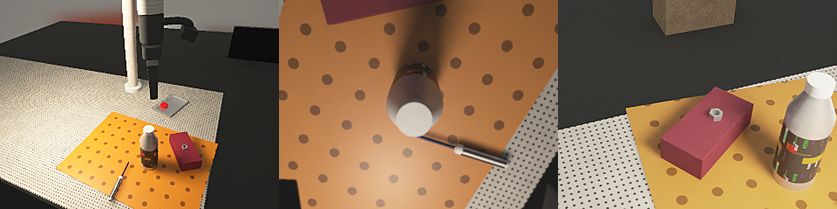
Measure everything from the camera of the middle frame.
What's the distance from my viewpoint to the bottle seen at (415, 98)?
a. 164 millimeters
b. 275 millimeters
b.
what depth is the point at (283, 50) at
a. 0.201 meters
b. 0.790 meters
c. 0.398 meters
c.
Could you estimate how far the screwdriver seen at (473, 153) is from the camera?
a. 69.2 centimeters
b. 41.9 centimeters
b.
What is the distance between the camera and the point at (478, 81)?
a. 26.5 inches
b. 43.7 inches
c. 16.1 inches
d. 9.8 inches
c.
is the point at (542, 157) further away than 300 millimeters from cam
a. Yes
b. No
a.
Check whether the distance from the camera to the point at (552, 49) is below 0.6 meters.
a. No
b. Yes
b.
